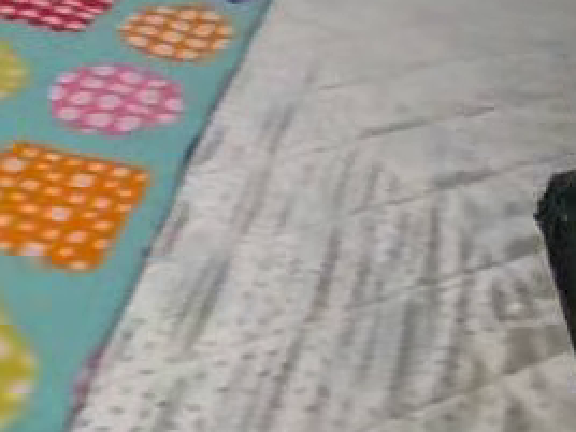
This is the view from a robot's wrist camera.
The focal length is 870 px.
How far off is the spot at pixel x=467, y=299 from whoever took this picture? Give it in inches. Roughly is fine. about 26in
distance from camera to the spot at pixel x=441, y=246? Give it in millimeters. about 692mm
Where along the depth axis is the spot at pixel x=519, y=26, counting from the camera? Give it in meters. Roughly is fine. about 1.02m
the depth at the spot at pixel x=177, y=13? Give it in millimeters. about 919mm
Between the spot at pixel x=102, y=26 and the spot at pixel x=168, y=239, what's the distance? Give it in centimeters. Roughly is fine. about 33cm
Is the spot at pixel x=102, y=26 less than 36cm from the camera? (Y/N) N
